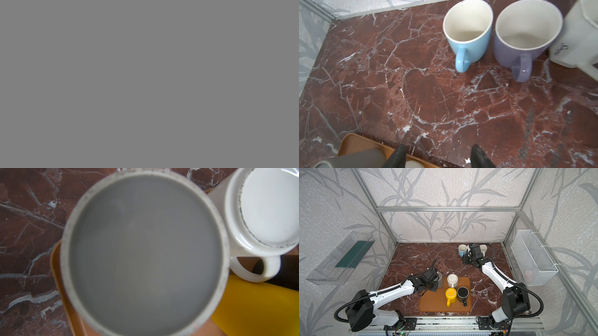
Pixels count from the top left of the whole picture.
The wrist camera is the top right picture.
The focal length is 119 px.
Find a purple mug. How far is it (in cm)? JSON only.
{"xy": [508, 56], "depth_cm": 20.9}
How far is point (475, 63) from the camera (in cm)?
28.6
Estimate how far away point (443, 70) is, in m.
0.31
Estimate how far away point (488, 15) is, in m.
0.20
